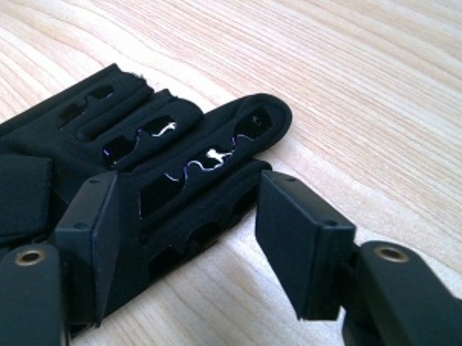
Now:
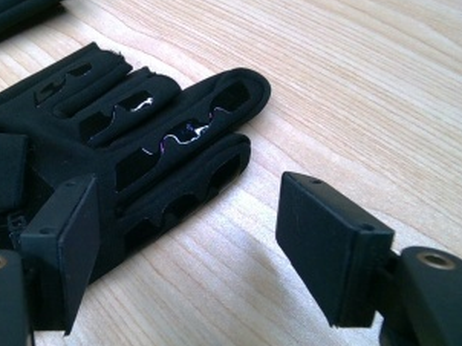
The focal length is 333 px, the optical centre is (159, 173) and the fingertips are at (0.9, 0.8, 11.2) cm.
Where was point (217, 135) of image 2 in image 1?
[241, 162]
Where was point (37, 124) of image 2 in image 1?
[60, 147]
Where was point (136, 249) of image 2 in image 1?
[160, 276]
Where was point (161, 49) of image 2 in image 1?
[180, 71]
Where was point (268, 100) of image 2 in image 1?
[289, 126]
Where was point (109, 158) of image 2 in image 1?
[133, 183]
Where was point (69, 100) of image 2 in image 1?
[92, 123]
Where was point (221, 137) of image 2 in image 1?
[243, 163]
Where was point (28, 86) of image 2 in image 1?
[50, 107]
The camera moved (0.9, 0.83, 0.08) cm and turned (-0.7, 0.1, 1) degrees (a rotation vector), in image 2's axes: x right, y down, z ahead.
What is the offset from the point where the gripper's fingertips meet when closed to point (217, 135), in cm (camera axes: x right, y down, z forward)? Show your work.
Match in image 1: (241, 162)
Lens distortion: small
Corrected for the turn = (241, 162) rotated by (0.7, -0.1, -1) degrees = (240, 157)
Disparity in x = 240 − 217 = 23 px
Pixels from centre = 240 − 159 = 81 px
Depth = (focal length × move right − pixels from centre × move ahead) / disparity = (333 × 0.9 − 81 × 0.08) / 23 = (299.7 − 6.48) / 23 = 293.22 / 23 = 12.7 cm
Right of the camera = (x − centre x) × depth / focal length = (217 − 159) × 12.7 / 333 = 2.2 cm
Down from the camera = (y − centre y) × depth / focal length = (135 − 173) × 12.7 / 333 = -1.4 cm
From the fingertips = (right, down, depth) − fingertips = (2.2, -1.4, 12.7) − (0.9, 0.8, 11.2) = (1.3, -2.2, 1.5) cm
Would the fingertips close on that exact spot? no
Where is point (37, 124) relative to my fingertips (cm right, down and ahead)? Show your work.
Match in image 1: (60, 147)
Lens distortion: small
Corrected for the turn = (60, 147) rotated by (0.7, -0.1, -1) degrees = (59, 145)
Disparity in x = 59 − 37 = 22 px
Pixels from centre = 59 − 159 = -100 px
Depth = (focal length × move right − pixels from centre × move ahead) / disparity = (333 × 0.9 − (-100) × 0.08) / 22 = (299.7 − (-8)) / 22 = 307.7 / 22 = 14.0 cm
Right of the camera = (x − centre x) × depth / focal length = (37 − 159) × 14.0 / 333 = -5.1 cm
Down from the camera = (y − centre y) × depth / focal length = (124 − 173) × 14.0 / 333 = -2.1 cm
From the fingertips = (right, down, depth) − fingertips = (-5.1, -2.1, 14.0) − (0.9, 0.8, 11.2) = (-6.0, -2.9, 2.8) cm
Would the fingertips close on that exact spot? no
